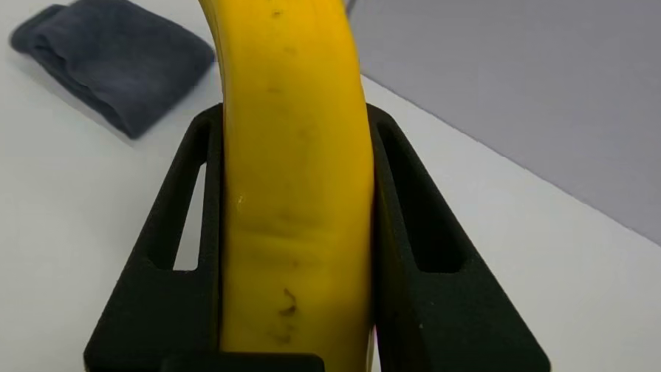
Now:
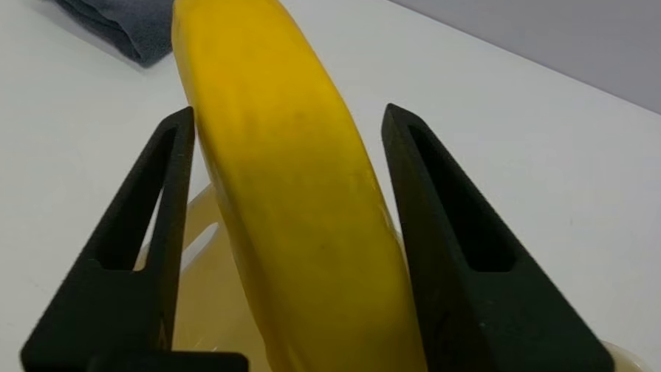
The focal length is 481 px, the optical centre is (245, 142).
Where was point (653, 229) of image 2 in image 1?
[550, 298]
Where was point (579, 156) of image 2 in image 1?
[501, 230]
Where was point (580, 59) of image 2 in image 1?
[509, 142]
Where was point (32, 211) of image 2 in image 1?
[38, 291]
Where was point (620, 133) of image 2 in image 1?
[534, 208]
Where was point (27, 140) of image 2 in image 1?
[27, 217]
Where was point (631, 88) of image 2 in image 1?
[546, 169]
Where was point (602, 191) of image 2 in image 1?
[516, 264]
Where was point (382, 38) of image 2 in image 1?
hidden
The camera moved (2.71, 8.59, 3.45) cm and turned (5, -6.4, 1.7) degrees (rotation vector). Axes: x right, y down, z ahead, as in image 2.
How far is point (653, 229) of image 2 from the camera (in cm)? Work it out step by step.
Same point in image 1: (550, 298)
Lens distortion: small
With the camera's turn undone = (550, 298) rotated by (-5, 6.4, -1.7) degrees = (650, 350)
Disparity in y = 350 − 229 = 121 px
Pixels from centre = 350 − 142 = 208 px
Depth = (focal length × move down − pixels from centre × move ahead) / disparity = (481 × 8.59 − 208 × 3.45) / 121 = (4131.79 − 717.6) / 121 = 3414.19 / 121 = 28.2 cm
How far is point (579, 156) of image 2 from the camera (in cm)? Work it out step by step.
Same point in image 1: (501, 230)
Lens distortion: small
With the camera's turn undone = (501, 230) rotated by (-5, 6.4, -1.7) degrees = (584, 273)
Disparity in y = 273 − 156 = 117 px
Pixels from centre = 273 − 142 = 131 px
Depth = (focal length × move down − pixels from centre × move ahead) / disparity = (481 × 8.59 − 131 × 3.45) / 117 = (4131.79 − 451.95) / 117 = 3679.84 / 117 = 31.5 cm
